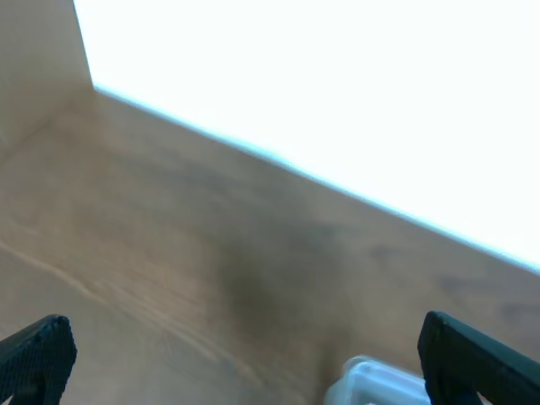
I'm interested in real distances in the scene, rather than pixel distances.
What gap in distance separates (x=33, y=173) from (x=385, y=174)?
57.5cm

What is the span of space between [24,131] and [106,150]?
0.136 m

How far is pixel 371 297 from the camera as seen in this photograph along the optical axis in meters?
0.554

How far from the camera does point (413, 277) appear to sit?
23.21 inches

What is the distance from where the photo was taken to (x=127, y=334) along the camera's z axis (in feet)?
1.476

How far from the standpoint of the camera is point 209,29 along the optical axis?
534 mm

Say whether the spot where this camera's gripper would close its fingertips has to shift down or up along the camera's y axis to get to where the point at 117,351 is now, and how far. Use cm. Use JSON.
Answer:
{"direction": "down", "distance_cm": 15.1}

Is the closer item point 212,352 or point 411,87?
point 212,352

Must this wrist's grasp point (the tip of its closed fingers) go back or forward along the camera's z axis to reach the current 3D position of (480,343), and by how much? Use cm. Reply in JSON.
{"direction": "back", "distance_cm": 1.7}

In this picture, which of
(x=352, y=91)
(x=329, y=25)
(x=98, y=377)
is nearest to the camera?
(x=98, y=377)

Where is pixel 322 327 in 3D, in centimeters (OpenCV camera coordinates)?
(7.1, 17.2, 50.9)

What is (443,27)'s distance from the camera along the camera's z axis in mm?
434

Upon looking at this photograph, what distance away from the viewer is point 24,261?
0.475 metres

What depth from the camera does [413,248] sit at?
2.050ft

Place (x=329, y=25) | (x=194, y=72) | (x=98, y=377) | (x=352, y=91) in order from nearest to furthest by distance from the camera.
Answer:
(x=98, y=377) < (x=329, y=25) < (x=352, y=91) < (x=194, y=72)

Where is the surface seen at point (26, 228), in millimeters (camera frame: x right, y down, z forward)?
(-357, 39, 504)

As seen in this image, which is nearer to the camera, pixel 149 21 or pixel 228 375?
pixel 228 375

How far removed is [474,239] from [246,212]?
38.6 centimetres

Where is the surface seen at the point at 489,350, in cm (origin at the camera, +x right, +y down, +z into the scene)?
(4.3, 2.9, 7.5)

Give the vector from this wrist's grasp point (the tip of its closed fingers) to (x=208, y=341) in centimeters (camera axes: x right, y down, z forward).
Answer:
(-7.0, 14.6, 37.2)

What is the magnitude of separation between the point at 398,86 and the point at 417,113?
0.158 ft

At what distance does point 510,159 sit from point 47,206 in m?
0.669

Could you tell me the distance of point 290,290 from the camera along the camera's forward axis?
1.749 feet

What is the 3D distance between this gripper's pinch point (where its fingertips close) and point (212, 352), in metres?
0.402

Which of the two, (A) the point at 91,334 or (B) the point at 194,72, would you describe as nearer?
(A) the point at 91,334

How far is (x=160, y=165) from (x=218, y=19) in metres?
0.254

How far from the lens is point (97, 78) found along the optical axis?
2.268ft
